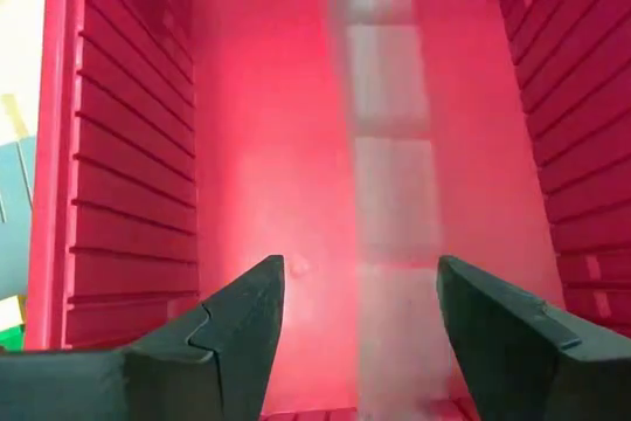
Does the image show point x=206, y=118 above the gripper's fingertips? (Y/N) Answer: Y.
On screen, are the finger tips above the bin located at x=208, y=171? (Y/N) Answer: N.
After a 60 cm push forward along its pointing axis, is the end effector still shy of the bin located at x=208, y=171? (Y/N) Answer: N.
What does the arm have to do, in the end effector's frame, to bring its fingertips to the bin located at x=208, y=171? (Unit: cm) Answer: The gripper should go 14.5 cm left, 4.8 cm down and 30.3 cm forward.
